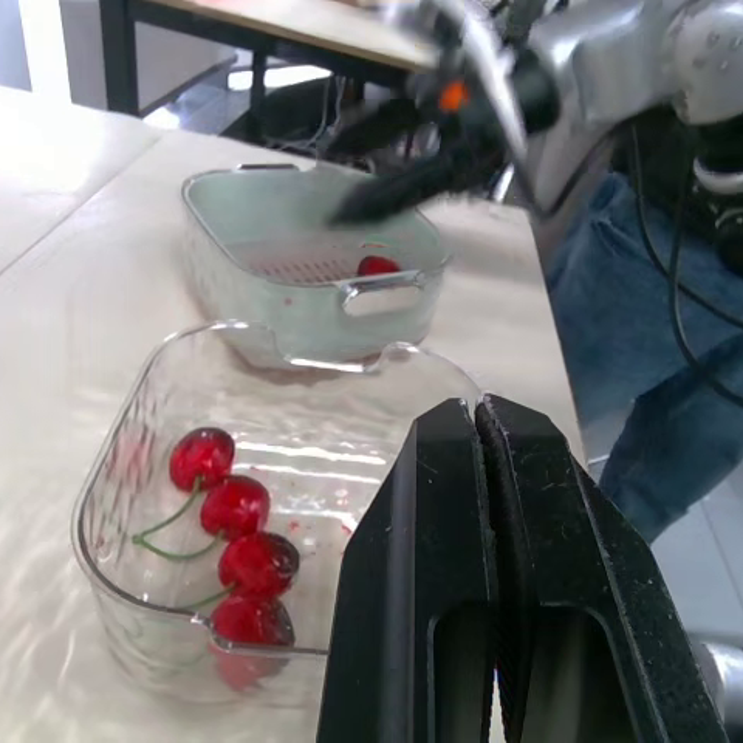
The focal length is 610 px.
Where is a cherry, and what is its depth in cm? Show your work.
Pixel: (237, 503)
Opposite edges: (225, 537), (247, 477)
Apparent span = sqrt((247 - 225)**2 + (537 - 477)**2) = 64 px
True span ~ 2.8 cm
Distance = focal length * true span / apparent span = 610 * 2.8 / 64 = 26.7 cm
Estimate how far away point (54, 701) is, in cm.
21.2
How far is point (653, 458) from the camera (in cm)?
93.9
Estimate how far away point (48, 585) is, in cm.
24.0
